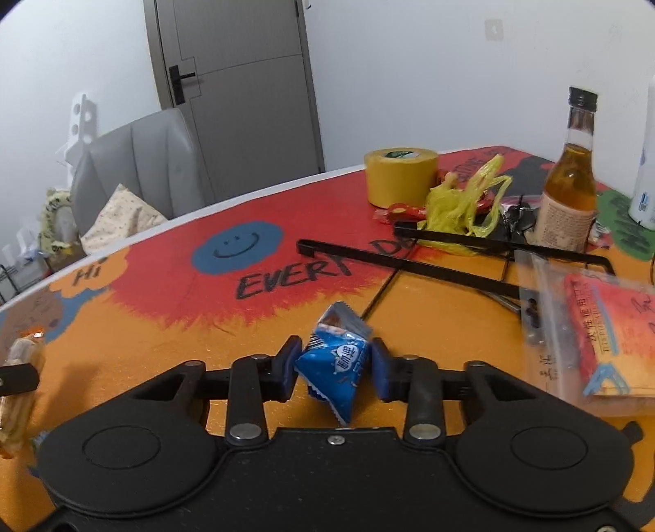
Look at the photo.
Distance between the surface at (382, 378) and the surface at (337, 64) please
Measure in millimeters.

1482 millimeters

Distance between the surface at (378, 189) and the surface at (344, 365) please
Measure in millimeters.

227 millimeters

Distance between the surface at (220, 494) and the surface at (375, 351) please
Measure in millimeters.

89 millimeters

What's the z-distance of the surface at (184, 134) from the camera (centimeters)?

71.9 centimeters

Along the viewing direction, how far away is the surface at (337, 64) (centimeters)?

119.3 centimeters

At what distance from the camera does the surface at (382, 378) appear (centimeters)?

9.6 centimeters

